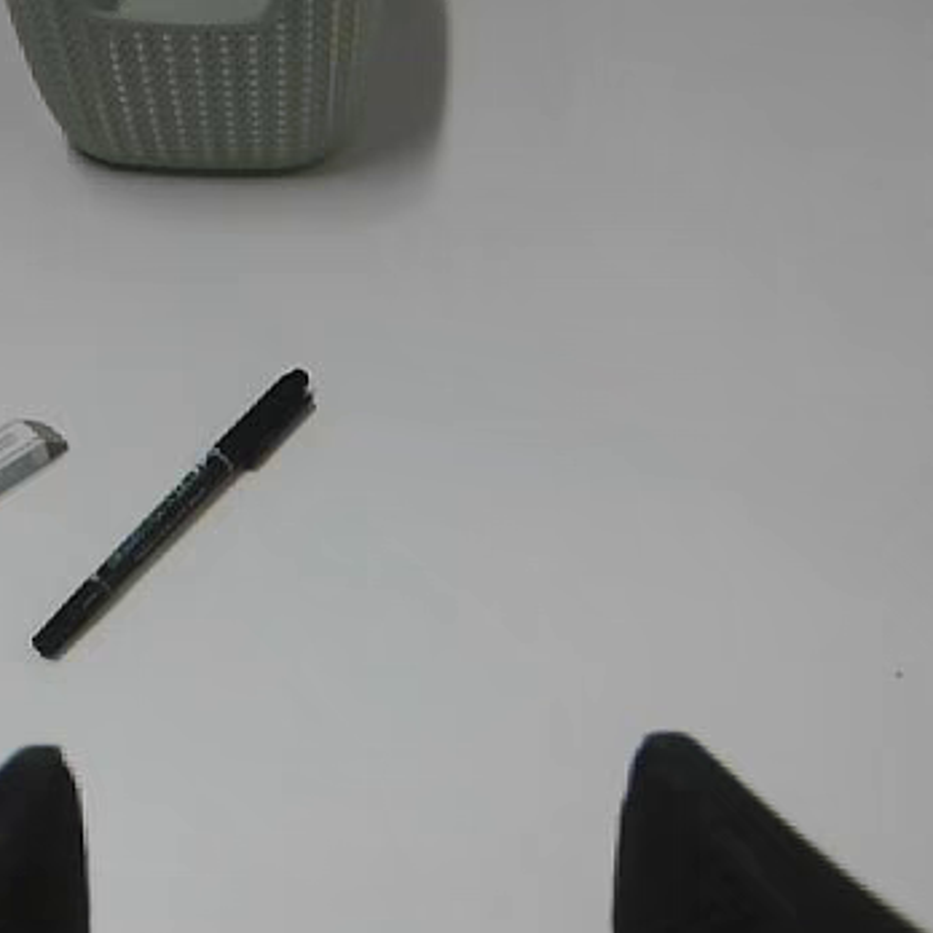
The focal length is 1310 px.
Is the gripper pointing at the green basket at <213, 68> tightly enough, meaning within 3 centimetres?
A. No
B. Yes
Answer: A
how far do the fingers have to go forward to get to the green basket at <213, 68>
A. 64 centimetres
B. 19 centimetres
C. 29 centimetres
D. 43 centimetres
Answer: D
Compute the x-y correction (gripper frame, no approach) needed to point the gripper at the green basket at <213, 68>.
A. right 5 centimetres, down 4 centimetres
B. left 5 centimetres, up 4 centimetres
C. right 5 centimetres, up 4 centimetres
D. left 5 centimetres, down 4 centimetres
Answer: B
